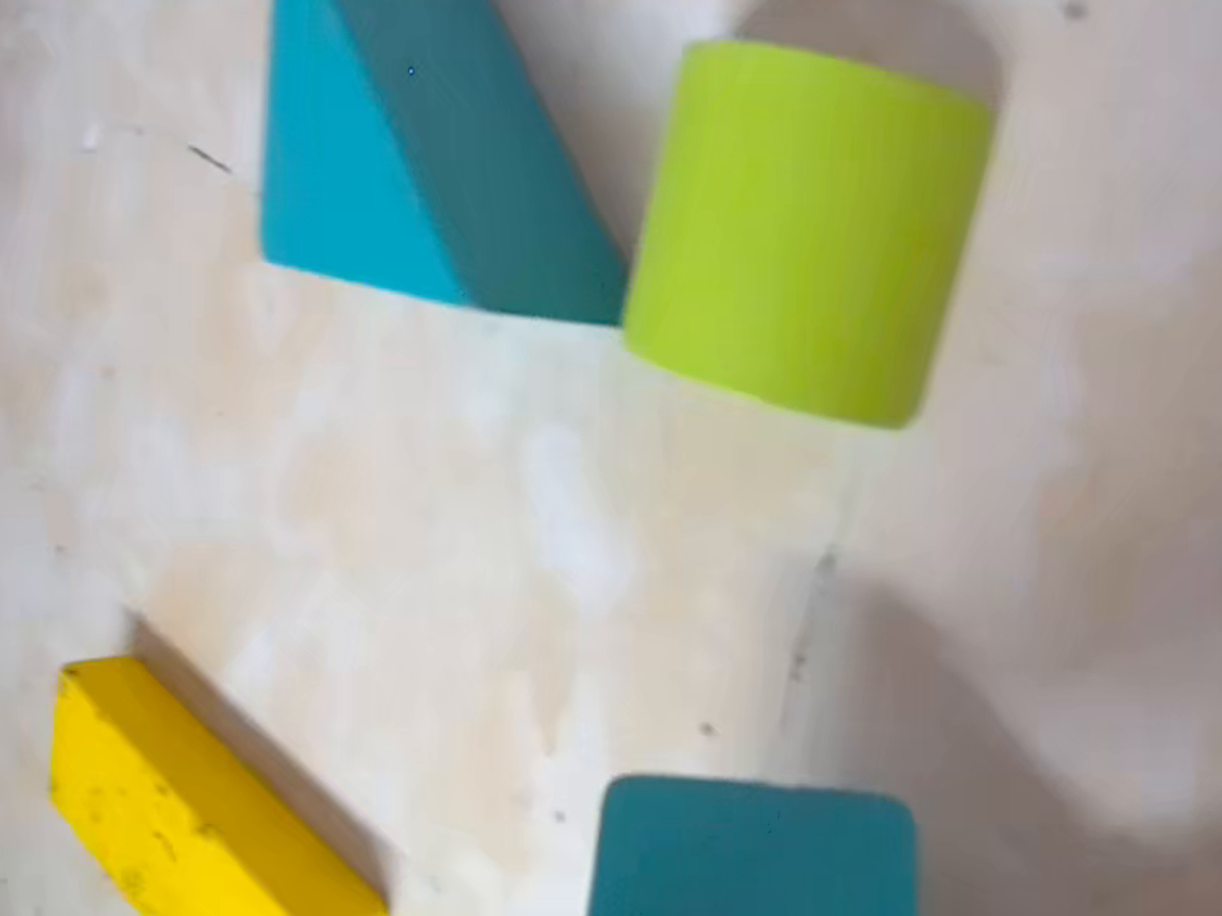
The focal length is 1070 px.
required jaw opening for the lime-green rounded wooden stub at (x=814, y=193)	3.1 cm
depth at the teal triangle at (x=421, y=193)	11.0 cm
camera range to the lime-green rounded wooden stub at (x=814, y=193)	9.8 cm
